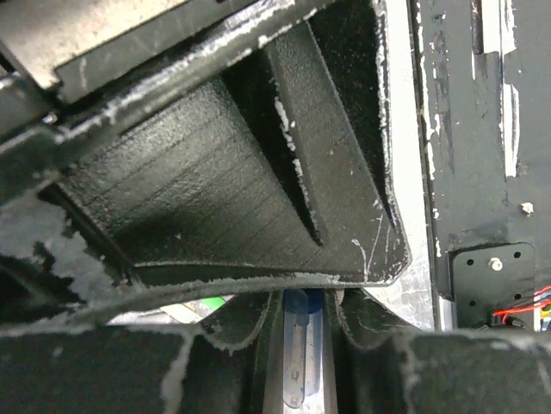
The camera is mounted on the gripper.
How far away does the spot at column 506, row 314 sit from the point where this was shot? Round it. Close to 0.31 m.
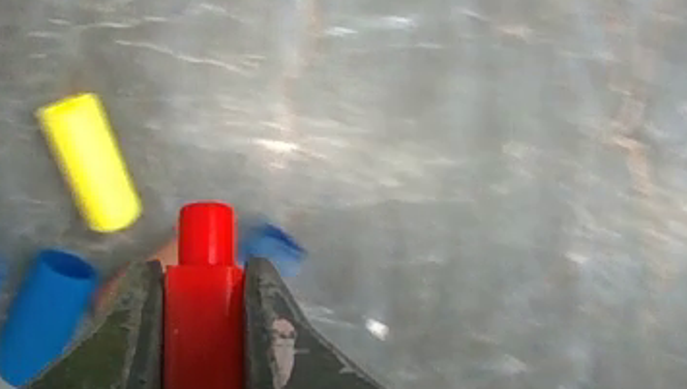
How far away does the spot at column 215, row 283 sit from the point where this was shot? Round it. Close to 0.12 m.
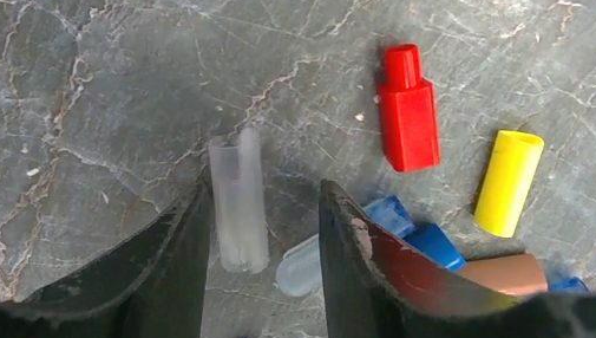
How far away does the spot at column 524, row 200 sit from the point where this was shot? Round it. Close to 0.16 m.
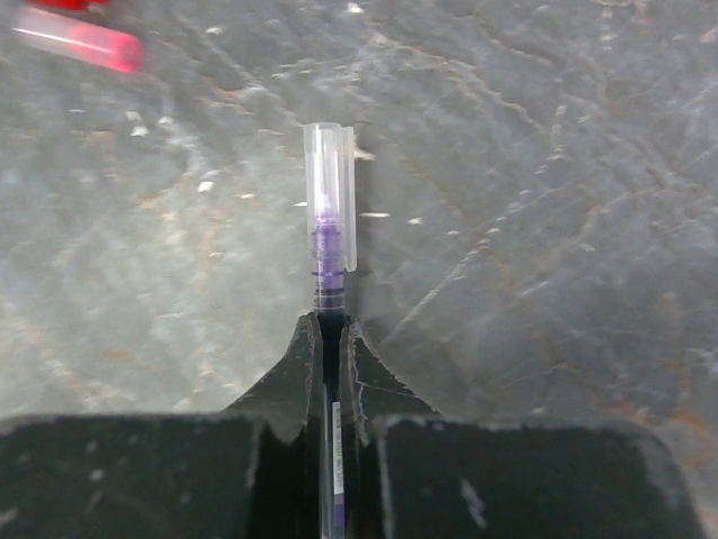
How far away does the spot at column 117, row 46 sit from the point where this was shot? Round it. Close to 0.16 m.
